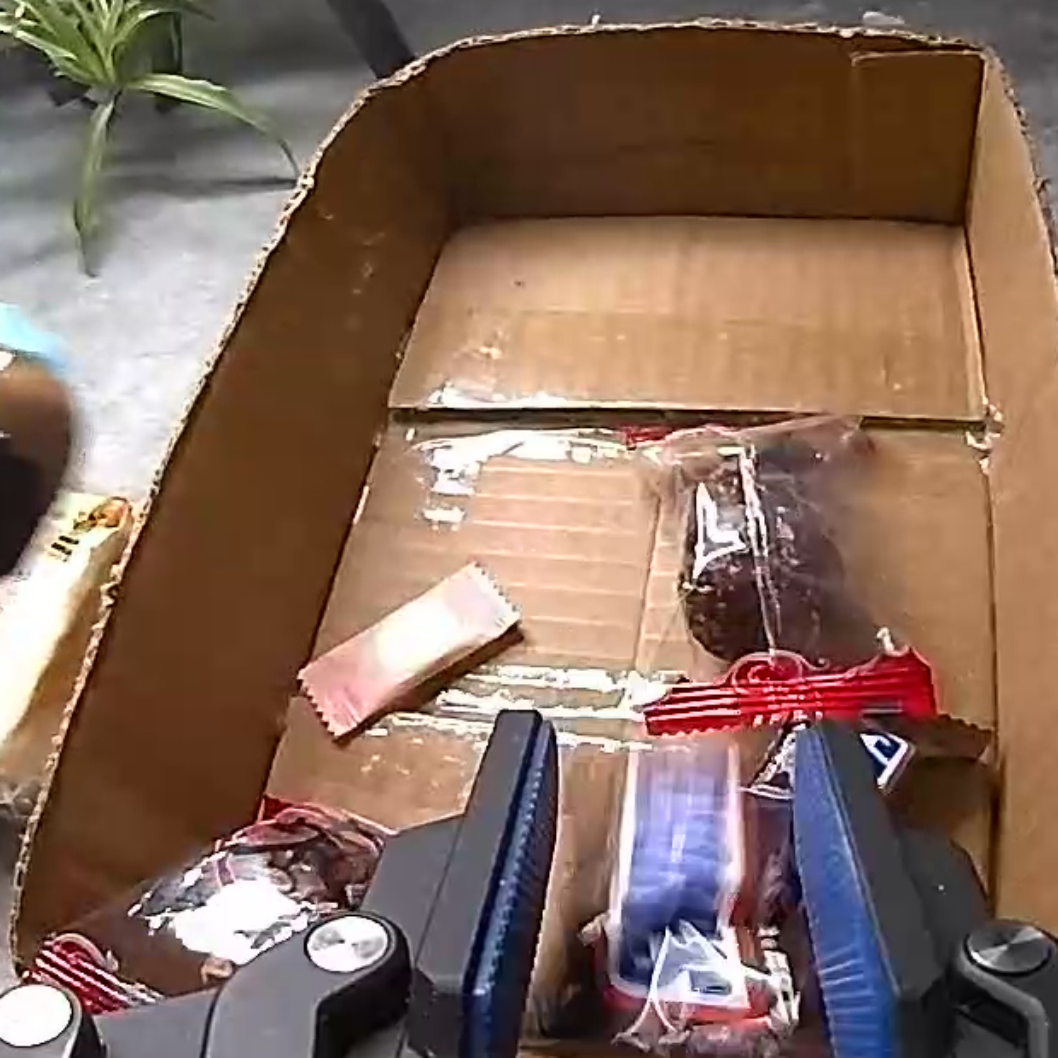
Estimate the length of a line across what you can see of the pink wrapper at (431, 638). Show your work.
True size ≈ 5.1 cm
Edges: (311, 709), (505, 595)
Apparent size = √((505 − 311)² + (709 − 595)²) = 225 px
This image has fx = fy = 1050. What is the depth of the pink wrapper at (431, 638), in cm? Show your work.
Depth = focal length × true size ÷ apparent size = 1050 × 5.1 ÷ 225 = 23.8 cm
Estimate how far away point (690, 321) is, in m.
0.28
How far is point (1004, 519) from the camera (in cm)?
22.3
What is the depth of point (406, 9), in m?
0.42
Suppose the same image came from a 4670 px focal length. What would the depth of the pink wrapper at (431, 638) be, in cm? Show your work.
Depth = focal length × true size ÷ apparent size = 4670 × 5.1 ÷ 225 = 105.9 cm
